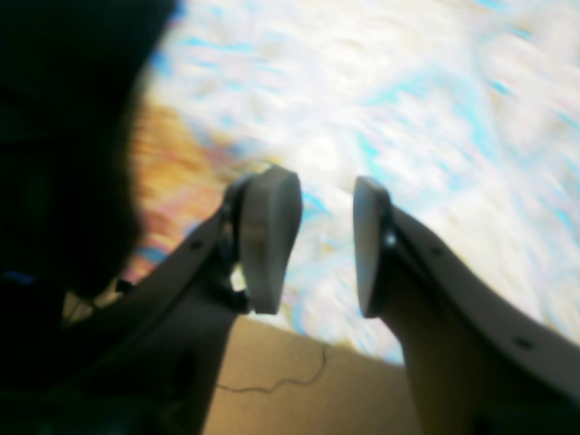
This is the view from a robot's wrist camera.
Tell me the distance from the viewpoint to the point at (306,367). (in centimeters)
approximately 104.5cm

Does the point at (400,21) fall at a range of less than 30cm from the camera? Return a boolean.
true

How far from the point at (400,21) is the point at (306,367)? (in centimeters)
approximately 103.5cm

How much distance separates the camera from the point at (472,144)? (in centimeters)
approximately 21.4cm

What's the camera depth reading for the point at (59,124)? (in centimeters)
approximately 20.5cm

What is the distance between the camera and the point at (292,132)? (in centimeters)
approximately 21.0cm

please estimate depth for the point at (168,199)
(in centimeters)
approximately 21.9cm

